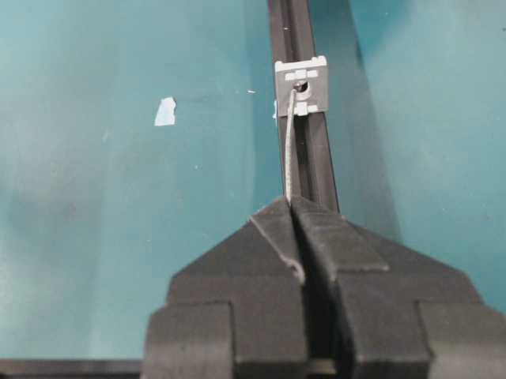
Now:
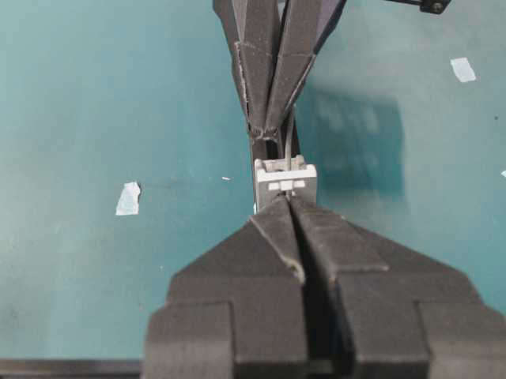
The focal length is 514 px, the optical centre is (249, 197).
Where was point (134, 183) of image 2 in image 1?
[170, 98]
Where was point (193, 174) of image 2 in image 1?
[222, 89]
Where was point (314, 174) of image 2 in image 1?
[325, 64]
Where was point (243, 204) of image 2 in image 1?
[266, 115]
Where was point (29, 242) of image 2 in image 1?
[80, 151]
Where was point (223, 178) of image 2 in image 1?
[249, 91]
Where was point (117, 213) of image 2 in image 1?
[156, 124]
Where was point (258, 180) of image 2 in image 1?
[276, 71]
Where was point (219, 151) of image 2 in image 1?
[245, 68]
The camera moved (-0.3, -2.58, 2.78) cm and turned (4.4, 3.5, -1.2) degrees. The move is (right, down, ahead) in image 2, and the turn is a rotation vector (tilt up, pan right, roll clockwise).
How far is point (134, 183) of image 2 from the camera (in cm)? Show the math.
Match in image 1: (170, 98)
Lens distortion: small
With the camera's turn undone = (170, 98) rotated by (-4.4, -3.5, 1.2) degrees = (140, 136)
Parallax in y = 136 - 183 = -47 px
Pixels from centre = 136 - 197 = -61 px
Depth = (focal length * move down - pixels from centre * move ahead) / parallax = (514 * (-2.58) - (-61) * 2.78) / (-47) = (-1326.12 - (-169.58)) / (-47) = -1156.54 / (-47) = 24.6 cm
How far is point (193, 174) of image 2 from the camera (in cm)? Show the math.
Match in image 1: (222, 89)
Lens distortion: small
With the camera's turn undone = (222, 89) rotated by (-4.4, -3.5, 1.2) degrees = (193, 128)
Parallax in y = 128 - 174 = -46 px
Pixels from centre = 128 - 197 = -69 px
Depth = (focal length * move down - pixels from centre * move ahead) / parallax = (514 * (-2.58) - (-69) * 2.78) / (-46) = (-1326.12 - (-191.82)) / (-46) = -1134.3 / (-46) = 24.7 cm
